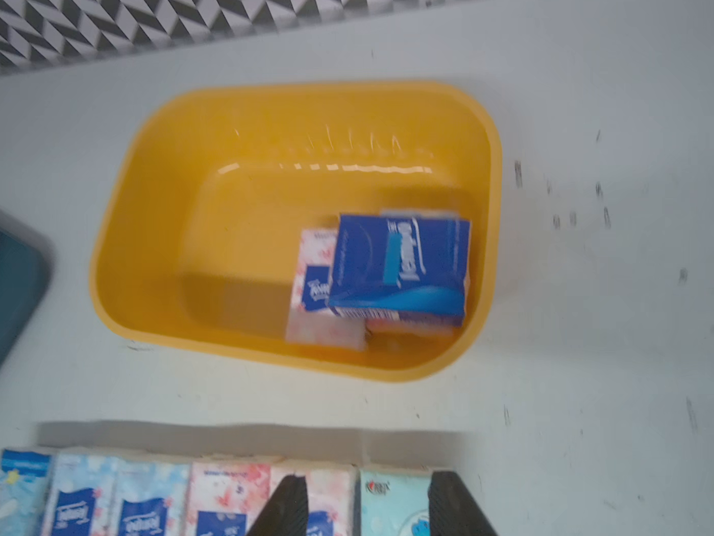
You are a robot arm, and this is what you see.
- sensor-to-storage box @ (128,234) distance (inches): 8.9
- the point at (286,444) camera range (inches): 8.6
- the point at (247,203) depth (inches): 10.8
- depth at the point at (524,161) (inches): 10.3
